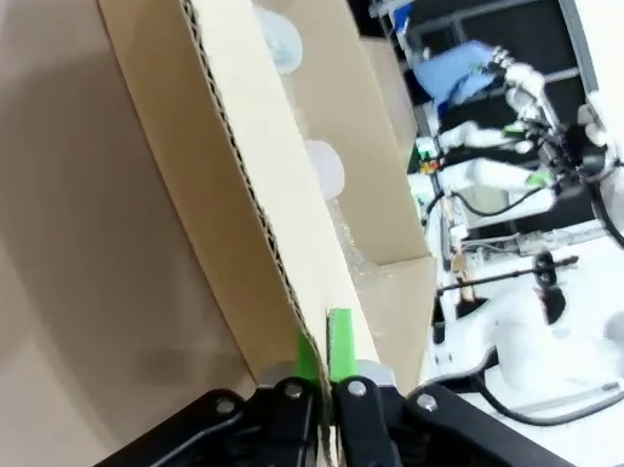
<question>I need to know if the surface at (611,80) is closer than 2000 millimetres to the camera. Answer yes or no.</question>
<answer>No.</answer>
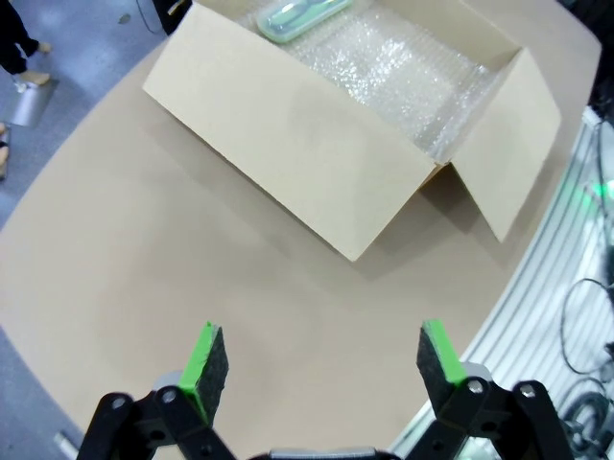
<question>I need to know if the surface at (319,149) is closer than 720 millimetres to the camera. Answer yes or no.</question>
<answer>Yes.</answer>
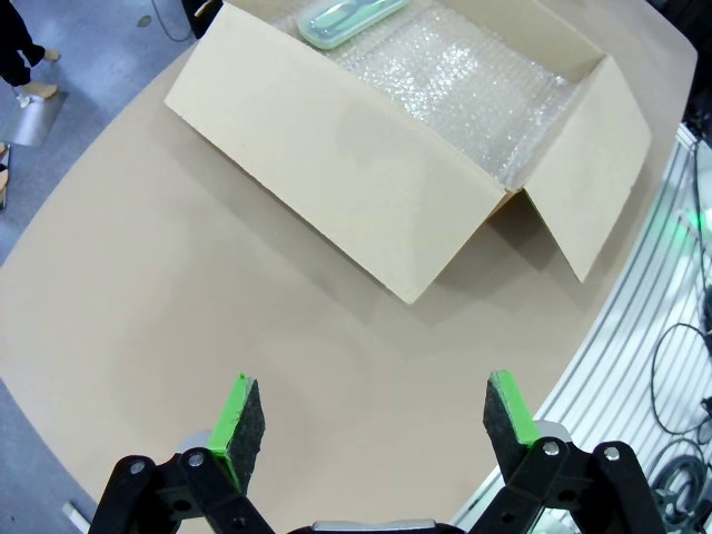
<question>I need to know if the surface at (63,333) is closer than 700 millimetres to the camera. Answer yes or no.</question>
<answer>Yes.</answer>
